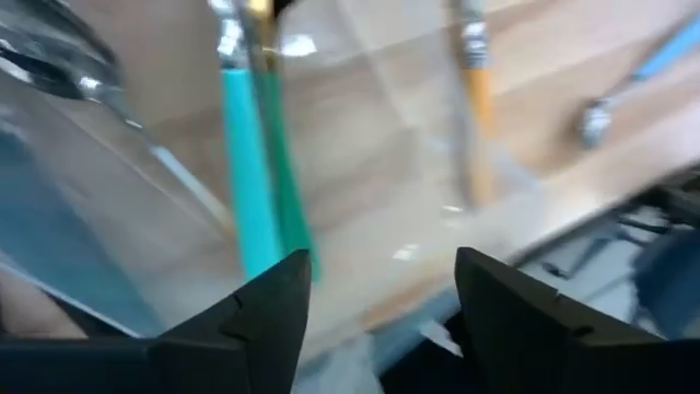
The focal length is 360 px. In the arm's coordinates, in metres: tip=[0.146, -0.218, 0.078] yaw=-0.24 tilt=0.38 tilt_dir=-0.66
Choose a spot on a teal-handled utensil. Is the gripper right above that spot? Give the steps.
Teal-handled utensil: at (251, 174)
Where the gripper would land: (311, 156)
Offset right in the picture ≈ -0.033 m
Offset up in the picture ≈ 0.004 m
Picture right, in the arm's axes = (cos(yaw), sin(yaw)) = (cos(-0.24), sin(-0.24)) = (0.971, -0.238)
Picture up, in the arm's axes = (-sin(yaw), cos(yaw)) = (0.238, 0.971)
Move = offset right × picture right + offset up × picture up = -0.033 × (0.971, -0.238) + 0.004 × (0.238, 0.971) = (-0.031, 0.012) m
New position = tip + move = (0.146, -0.218) + (-0.031, 0.012) = (0.115, -0.206) m
Distance to move = √((-0.031)² + 0.012²) = 0.033 m
Lined up (within 0.02 m)? 0.033 ≥ 0.02, so no
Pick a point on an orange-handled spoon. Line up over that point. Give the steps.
Orange-handled spoon: at (479, 96)
Where the gripper would land: (311, 156)
Offset right in the picture ≈ 0.099 m
Offset up in the picture ≈ 0.024 m
Picture right, in the arm's axes = (cos(yaw), sin(yaw)) = (cos(-0.24), sin(-0.24)) = (0.971, -0.238)
Picture up, in the arm's axes = (-sin(yaw), cos(yaw)) = (0.238, 0.971)
Move = offset right × picture right + offset up × picture up = 0.099 × (0.971, -0.238) + 0.024 × (0.238, 0.971) = (0.102, 0.000) m
New position = tip + move = (0.146, -0.218) + (0.102, 0.000) = (0.248, -0.218) m
Distance to move = √(0.102² + 0.000²) = 0.102 m
Lined up already (within 0.02 m)? 0.102 ≥ 0.02, so no
